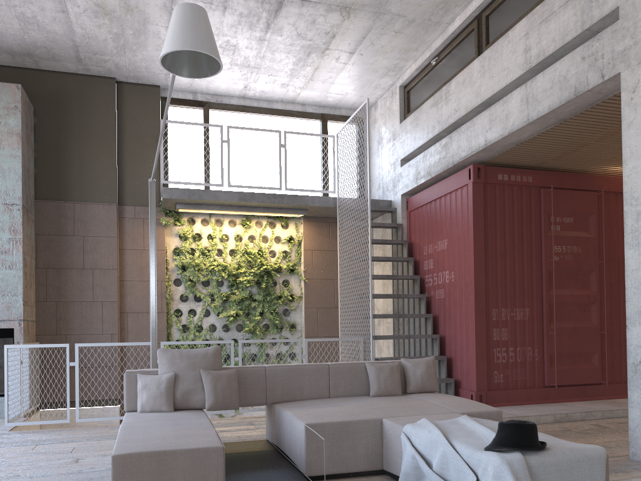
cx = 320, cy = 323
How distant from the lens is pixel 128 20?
703 centimetres

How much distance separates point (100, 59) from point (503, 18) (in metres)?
5.59

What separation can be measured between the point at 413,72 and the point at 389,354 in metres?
4.43

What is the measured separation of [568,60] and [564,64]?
0.16 ft

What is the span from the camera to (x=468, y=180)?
705 cm

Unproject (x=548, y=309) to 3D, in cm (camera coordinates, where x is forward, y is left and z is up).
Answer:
(726, -302, 18)

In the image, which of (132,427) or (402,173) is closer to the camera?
(132,427)

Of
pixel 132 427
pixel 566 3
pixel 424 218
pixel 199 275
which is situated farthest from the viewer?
pixel 199 275

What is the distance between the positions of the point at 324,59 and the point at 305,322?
4.13 m

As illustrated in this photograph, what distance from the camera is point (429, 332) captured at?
26.0ft

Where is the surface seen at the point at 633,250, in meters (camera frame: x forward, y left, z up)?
(4.51, -2.58, 0.60)

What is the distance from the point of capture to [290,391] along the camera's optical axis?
5164 mm

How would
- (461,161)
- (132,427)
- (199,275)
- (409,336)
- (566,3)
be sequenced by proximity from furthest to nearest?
(199,275) → (409,336) → (461,161) → (566,3) → (132,427)

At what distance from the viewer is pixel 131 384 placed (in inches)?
187

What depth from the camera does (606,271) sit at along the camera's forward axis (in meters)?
7.59

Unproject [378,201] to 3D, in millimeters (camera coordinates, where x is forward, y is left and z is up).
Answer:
(9028, -952, 2004)

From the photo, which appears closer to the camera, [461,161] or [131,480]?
[131,480]

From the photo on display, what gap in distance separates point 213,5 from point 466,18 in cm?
316

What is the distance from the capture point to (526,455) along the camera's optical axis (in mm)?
2812

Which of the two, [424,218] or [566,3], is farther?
[424,218]

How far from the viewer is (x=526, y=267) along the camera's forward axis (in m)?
7.21

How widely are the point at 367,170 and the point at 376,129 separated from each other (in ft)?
8.64

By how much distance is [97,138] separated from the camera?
8.50m
